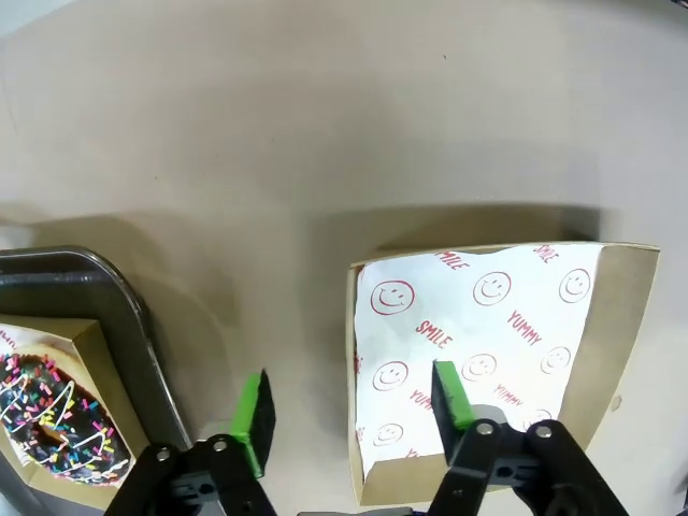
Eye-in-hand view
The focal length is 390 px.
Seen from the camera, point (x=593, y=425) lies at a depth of 170 mm.
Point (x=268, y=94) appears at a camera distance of 132 mm.
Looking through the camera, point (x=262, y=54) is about 126 mm away.
